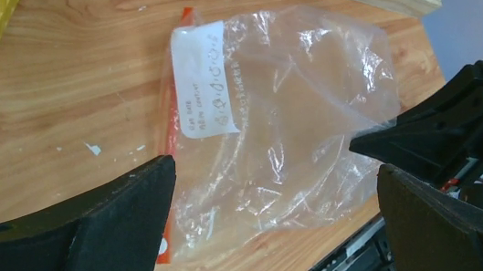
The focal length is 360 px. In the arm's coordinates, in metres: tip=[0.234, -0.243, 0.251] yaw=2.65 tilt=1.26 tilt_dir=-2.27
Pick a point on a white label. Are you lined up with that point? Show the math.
White label: at (204, 107)
Where the gripper would land if lowered vertically: (140, 207)
Gap right in the picture ~ 0.038 m
Gap up in the picture ~ 0.098 m
Picture right, in the arm's axes = (cos(yaw), sin(yaw)) = (cos(2.65), sin(2.65)) = (-0.882, 0.472)
Picture up, in the arm's axes = (-sin(yaw), cos(yaw)) = (-0.472, -0.882)
Move = gap right * picture right + gap up * picture up = 0.038 * (-0.882, 0.472) + 0.098 * (-0.472, -0.882) = (-0.080, -0.069) m
Goal = tip + move = (0.234, -0.243) + (-0.080, -0.069) = (0.154, -0.312) m
Distance to move = sqrt((-0.080)**2 + (-0.069)**2) = 0.106 m
Lined up (within 0.02 m)? 0.106 >= 0.02, so no
